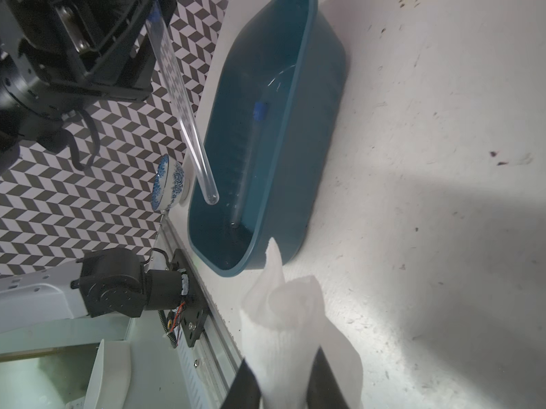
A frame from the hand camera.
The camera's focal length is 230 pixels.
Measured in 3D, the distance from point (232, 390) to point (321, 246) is 14.3 centimeters.
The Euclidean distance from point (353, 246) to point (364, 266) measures 1.6 centimeters.
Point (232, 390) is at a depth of 6.4 centimeters.
